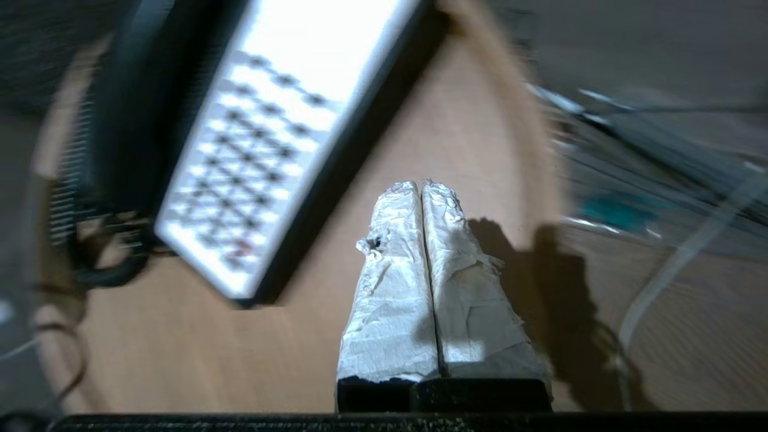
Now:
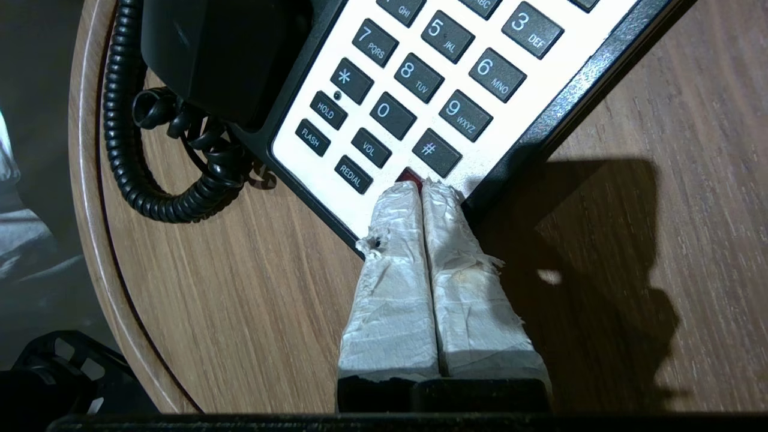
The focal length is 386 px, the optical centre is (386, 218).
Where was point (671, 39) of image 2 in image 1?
[377, 147]
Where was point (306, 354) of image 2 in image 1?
[197, 375]
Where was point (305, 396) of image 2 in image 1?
[199, 410]
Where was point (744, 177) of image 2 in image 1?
hidden
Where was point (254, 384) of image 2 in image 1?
[163, 408]
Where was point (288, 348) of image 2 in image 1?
[185, 373]
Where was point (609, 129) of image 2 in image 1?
[356, 200]
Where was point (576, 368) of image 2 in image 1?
hidden
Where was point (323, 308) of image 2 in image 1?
[205, 337]
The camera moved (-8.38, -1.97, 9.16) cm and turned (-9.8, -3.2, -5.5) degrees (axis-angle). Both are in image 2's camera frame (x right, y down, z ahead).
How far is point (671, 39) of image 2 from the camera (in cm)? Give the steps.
In image 1: (377, 147)
Lens distortion: small
Without the rotation = (377, 147) rotated by (9.8, 3.2, 5.5) degrees = (409, 76)
Shift in x = 409 - 671 = -262 px
Pixels from centre = 409 - 386 = 23 px
Depth = (focal length * move right - pixels from centre * move ahead) / shift = (386 * (-8.38) - 23 * 9.16) / (-262) = (-3234.68 - 210.68) / (-262) = -3445.36 / (-262) = 13.2 cm
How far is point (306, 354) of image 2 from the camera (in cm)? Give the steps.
In image 1: (197, 375)
Lens distortion: small
Without the rotation = (197, 375) rotated by (9.8, 3.2, 5.5) degrees = (221, 283)
Shift in x = 221 - 306 = -85 px
Pixels from centre = 221 - 386 = -165 px
Depth = (focal length * move right - pixels from centre * move ahead) / shift = (386 * (-8.38) - (-165) * 9.16) / (-85) = (-3234.68 - (-1511.4)) / (-85) = -1723.28 / (-85) = 20.3 cm
